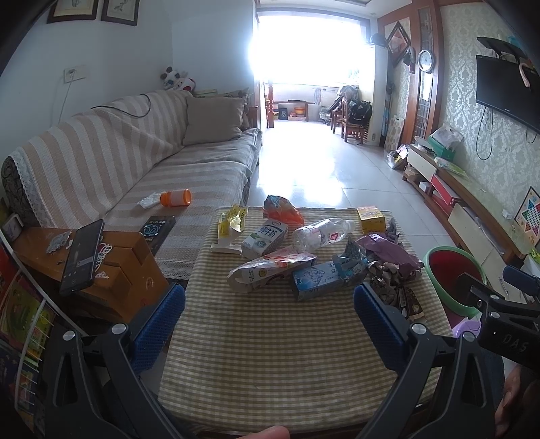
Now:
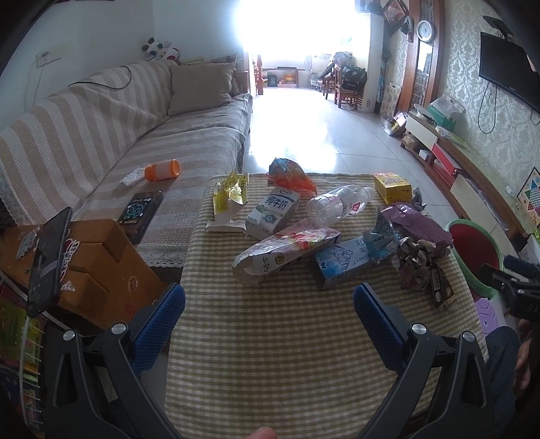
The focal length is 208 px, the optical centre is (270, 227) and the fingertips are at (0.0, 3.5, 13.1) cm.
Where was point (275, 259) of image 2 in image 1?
[259, 273]
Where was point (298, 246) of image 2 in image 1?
[277, 264]
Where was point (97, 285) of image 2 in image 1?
[124, 277]
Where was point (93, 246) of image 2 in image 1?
[124, 249]
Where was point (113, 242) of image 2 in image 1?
[139, 249]
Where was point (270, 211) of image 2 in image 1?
[261, 238]
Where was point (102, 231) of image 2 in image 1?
[131, 240]
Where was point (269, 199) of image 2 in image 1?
[262, 229]
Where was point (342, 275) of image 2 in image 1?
[314, 290]
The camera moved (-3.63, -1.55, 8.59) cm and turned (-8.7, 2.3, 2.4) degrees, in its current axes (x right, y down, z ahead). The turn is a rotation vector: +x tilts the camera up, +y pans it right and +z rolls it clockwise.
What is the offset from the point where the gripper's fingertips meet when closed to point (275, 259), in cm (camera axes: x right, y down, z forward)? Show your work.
Same point in image 1: (259, 273)
Lens distortion: small
Corrected for the turn = (259, 273) rotated by (8.7, -2.3, -2.4) degrees = (252, 241)
Parallax in x = 252 − 275 = -23 px
Pixels from centre = 252 − 270 = -18 px
Depth = (focal length × move right − pixels from centre × move ahead) ÷ parallax = (208 × (-3.63) − (-18) × 8.59) ÷ (-23) = (-755.04 − (-154.62)) ÷ (-23) = -600.42 ÷ (-23) = 26.1 cm
Right of the camera = (x − centre x) × depth ÷ focal length = (275 − 270) × 26.1 ÷ 208 = 0.6 cm
Down from the camera = (y − centre y) × depth ÷ focal length = (259 − 227) × 26.1 ÷ 208 = 4.0 cm
From the fingertips = (right, down, depth) − fingertips = (0.6, 4.0, 26.1) − (0.0, 3.5, 13.1) = (0.6, 0.5, 13.0) cm
Between the fingers? no
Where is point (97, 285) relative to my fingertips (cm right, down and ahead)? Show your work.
Same point in image 1: (124, 277)
Lens distortion: significant, but it mostly cancels in the depth
Corrected for the turn = (124, 277) rotated by (8.7, -2.3, -2.4) degrees = (117, 252)
Parallax in y = 252 − 285 = -33 px
Pixels from centre = 252 − 227 = 25 px
Depth = (focal length × move down − pixels from centre × move ahead) ÷ parallax = (208 × (-1.55) − 25 × 8.59) ÷ (-33) = (-322.4 − 214.75) ÷ (-33) = -537.15 ÷ (-33) = 16.3 cm
Right of the camera ≈ -19.2 cm
Down from the camera ≈ 6.3 cm
From the fingertips = (right, down, depth) − fingertips = (-19.2, 6.3, 16.3) − (0.0, 3.5, 13.1) = (-19.2, 2.8, 3.2) cm
Between the fingers? no
